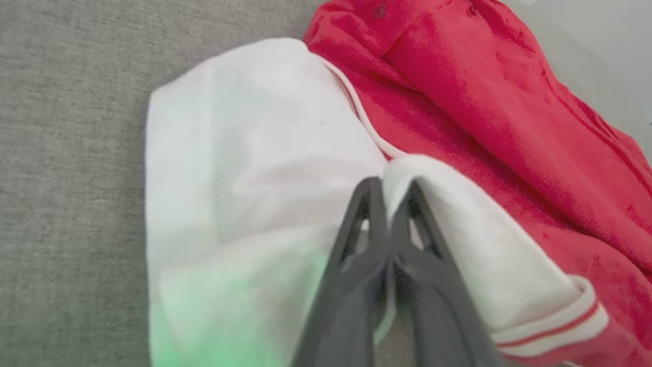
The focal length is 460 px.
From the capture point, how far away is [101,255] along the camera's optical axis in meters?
0.136

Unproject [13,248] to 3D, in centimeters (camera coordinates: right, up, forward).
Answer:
(-7.7, -1.6, 12.6)

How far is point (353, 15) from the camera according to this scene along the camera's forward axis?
20.2cm

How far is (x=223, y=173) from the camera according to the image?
120 mm

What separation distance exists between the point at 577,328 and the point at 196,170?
101 millimetres

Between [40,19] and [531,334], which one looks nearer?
[531,334]

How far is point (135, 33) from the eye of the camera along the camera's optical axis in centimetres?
16.2

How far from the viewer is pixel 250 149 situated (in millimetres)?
120

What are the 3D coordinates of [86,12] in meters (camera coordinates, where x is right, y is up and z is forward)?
(-0.079, 0.057, 0.156)

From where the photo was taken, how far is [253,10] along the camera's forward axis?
7.64 inches

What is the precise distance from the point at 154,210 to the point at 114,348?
39 mm

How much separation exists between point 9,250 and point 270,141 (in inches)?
2.71

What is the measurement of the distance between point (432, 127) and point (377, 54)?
44 mm

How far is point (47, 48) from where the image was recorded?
0.476 ft

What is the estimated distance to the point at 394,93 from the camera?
8.14 inches

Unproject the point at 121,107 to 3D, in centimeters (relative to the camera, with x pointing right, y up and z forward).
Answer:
(-6.4, 2.4, 15.0)

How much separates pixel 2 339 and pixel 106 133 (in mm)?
58

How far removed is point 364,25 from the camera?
0.661 feet
